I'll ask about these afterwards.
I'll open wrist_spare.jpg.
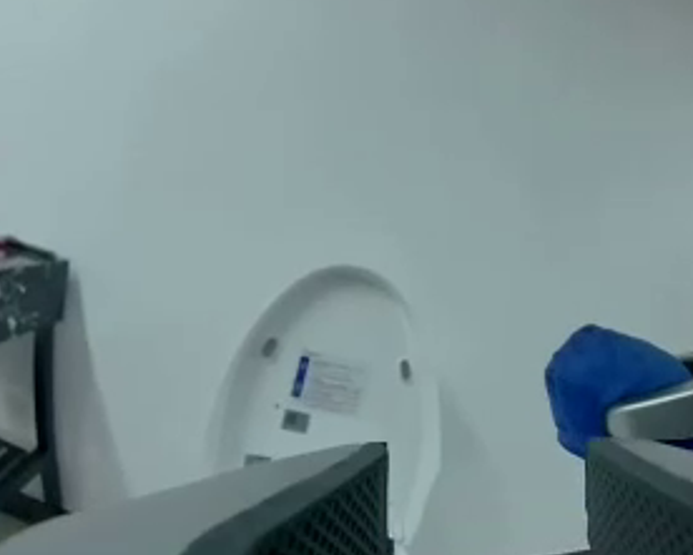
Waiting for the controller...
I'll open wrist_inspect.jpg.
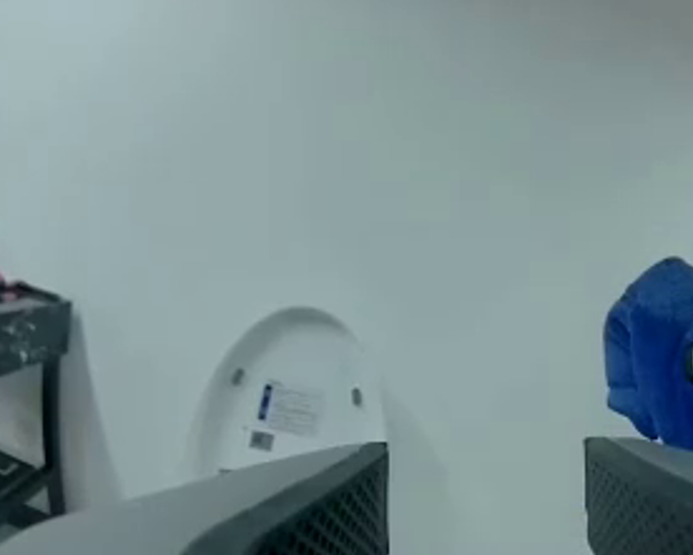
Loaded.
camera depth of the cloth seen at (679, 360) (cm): 15
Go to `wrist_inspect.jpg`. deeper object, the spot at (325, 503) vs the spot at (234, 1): spot at (234, 1)
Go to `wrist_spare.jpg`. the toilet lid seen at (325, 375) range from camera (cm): 75
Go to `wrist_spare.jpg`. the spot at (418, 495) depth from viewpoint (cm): 70
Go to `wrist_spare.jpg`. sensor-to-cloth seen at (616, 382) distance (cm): 19
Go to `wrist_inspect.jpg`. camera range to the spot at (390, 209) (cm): 106
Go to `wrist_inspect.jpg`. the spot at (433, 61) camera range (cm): 107
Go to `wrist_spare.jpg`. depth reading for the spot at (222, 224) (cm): 90
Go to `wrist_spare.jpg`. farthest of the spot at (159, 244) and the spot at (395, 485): spot at (159, 244)
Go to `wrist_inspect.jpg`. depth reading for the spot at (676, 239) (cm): 105
